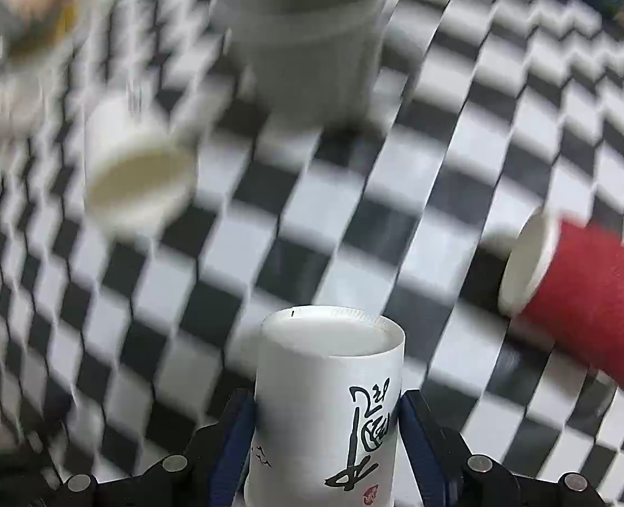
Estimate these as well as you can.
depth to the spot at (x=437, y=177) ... 20.9 cm
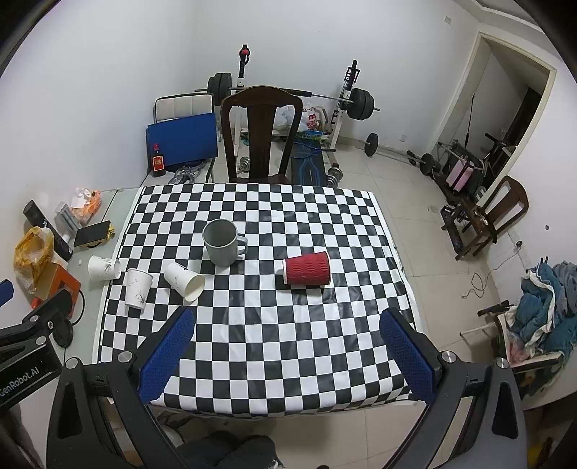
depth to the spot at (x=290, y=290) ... 56.5 cm
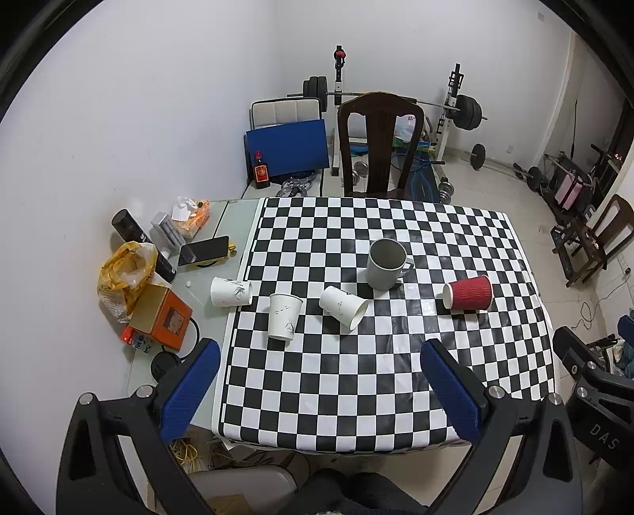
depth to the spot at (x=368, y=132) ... 101.6 cm
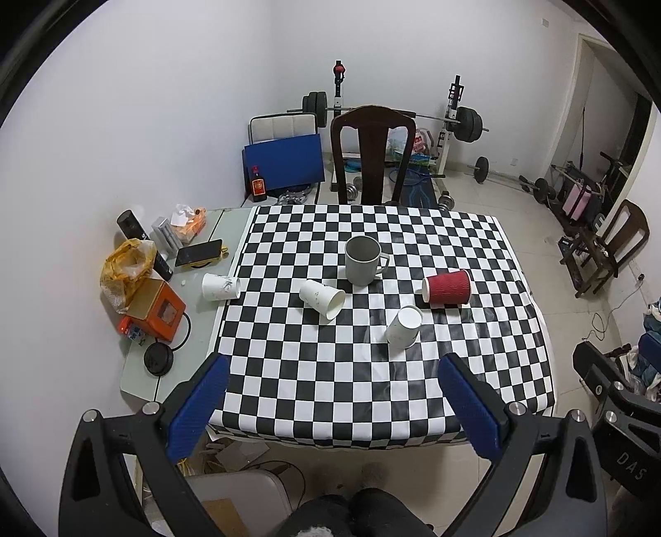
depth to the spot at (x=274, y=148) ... 127.6 cm
